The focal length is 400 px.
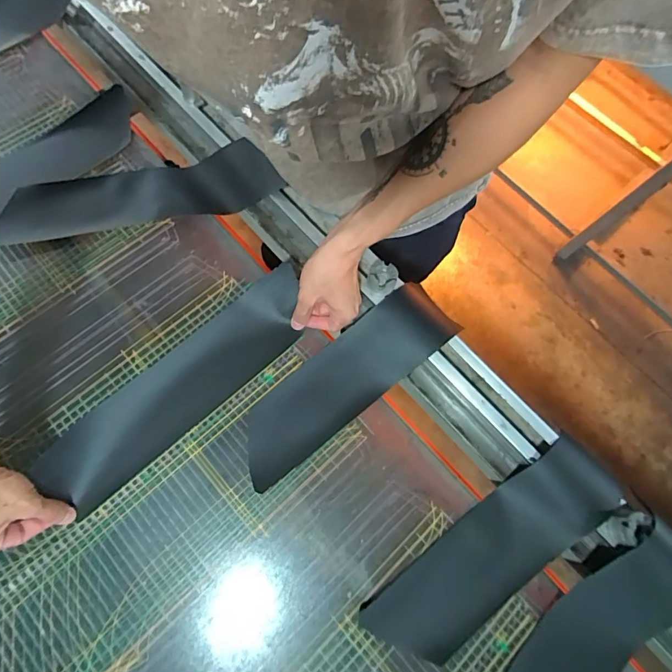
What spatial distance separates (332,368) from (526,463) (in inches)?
10.14

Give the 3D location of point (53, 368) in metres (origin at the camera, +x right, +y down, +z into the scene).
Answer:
(-0.353, 0.040, 0.494)

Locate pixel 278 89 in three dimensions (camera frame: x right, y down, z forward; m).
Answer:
(-0.040, -0.167, 0.274)

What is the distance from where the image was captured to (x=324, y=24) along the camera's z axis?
0.770ft

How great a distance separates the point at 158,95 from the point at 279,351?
18.02 inches

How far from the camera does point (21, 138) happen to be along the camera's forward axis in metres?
0.583

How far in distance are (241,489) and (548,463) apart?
1.191 ft

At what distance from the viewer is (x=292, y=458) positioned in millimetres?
485

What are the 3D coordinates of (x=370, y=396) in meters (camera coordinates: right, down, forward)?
(0.044, 0.076, 0.512)

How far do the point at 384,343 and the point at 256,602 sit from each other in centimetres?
32.8

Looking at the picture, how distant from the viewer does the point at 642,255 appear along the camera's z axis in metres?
1.612

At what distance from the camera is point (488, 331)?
1.426m

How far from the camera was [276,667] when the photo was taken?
0.416m

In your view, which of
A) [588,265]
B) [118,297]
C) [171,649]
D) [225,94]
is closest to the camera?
[225,94]

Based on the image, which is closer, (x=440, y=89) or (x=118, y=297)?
(x=440, y=89)

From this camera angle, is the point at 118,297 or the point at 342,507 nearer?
the point at 342,507

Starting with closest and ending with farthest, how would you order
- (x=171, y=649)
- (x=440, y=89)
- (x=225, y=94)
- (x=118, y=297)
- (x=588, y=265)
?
(x=225, y=94) < (x=440, y=89) < (x=171, y=649) < (x=118, y=297) < (x=588, y=265)

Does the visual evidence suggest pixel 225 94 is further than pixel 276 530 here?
No

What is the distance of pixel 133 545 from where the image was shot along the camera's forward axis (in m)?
0.443

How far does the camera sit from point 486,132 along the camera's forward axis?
0.365 metres

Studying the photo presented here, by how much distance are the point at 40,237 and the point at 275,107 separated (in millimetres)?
445

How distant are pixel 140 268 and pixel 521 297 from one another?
1.288 m

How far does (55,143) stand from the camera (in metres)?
0.590
